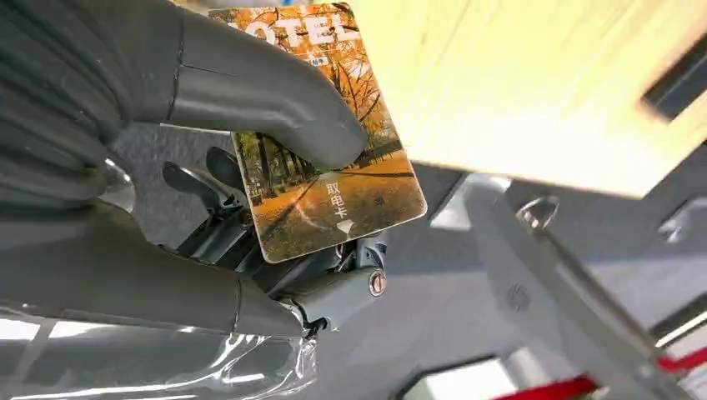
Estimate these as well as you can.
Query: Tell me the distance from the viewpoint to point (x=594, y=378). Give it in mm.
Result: 1019mm
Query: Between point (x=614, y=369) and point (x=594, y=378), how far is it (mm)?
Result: 63mm
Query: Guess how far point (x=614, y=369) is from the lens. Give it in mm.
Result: 985mm
